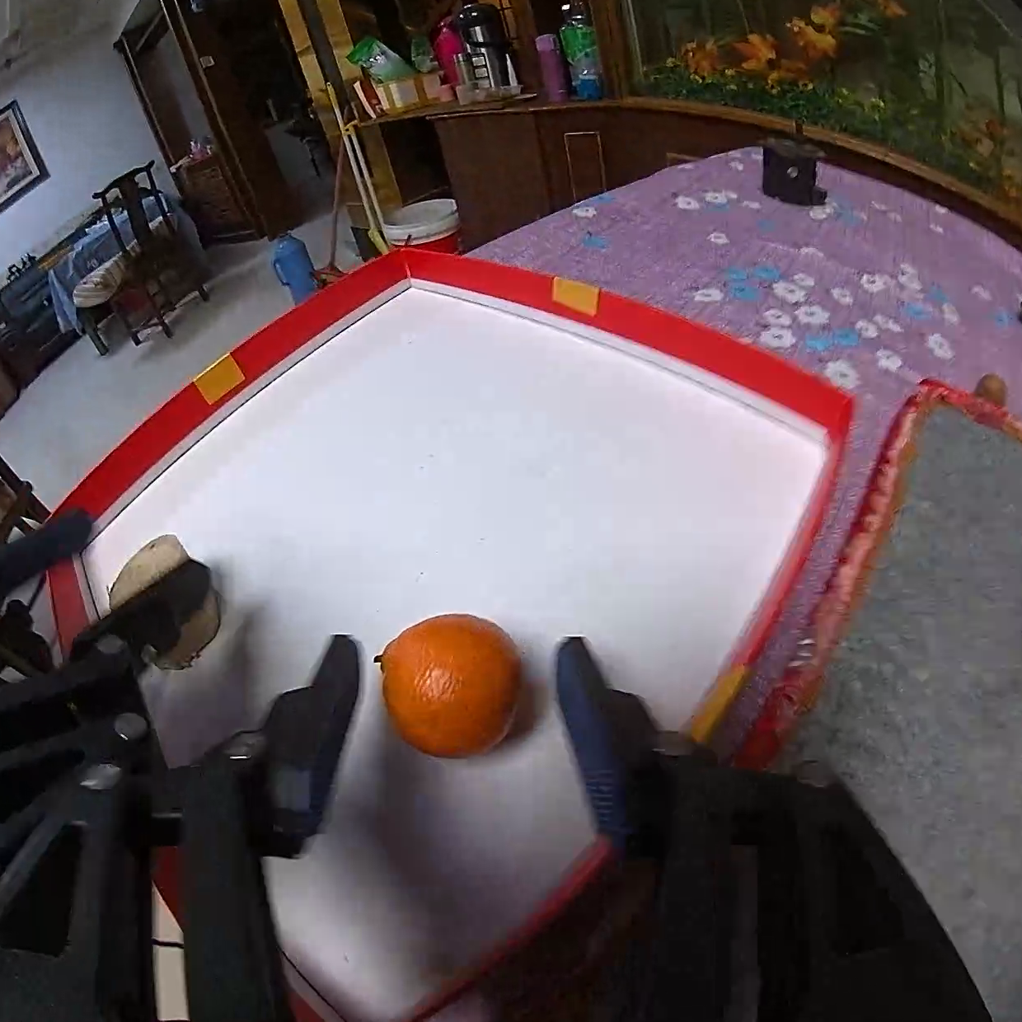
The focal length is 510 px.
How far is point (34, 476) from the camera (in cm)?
196.4
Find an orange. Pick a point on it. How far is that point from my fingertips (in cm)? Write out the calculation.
Where the fingertips would meet: at (458, 657), depth ≈ 12.9 cm
Orange: at (447, 670), depth ≈ 10.5 cm
Ahead = object depth - fingertip depth = 10.5 - 12.9 = -2.4 cm
Right of the fingertips ≈ -0.2 cm
Down from the fingertips ≈ -0.4 cm
Straight-line distance = √(ahead² + right² + down²) = √((-2.4)² + (-0.2)² + (-0.4)²) = 2.4 cm
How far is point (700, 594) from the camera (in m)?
0.140
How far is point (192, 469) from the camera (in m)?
0.228
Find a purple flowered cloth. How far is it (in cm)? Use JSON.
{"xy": [846, 306], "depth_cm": 23.1}
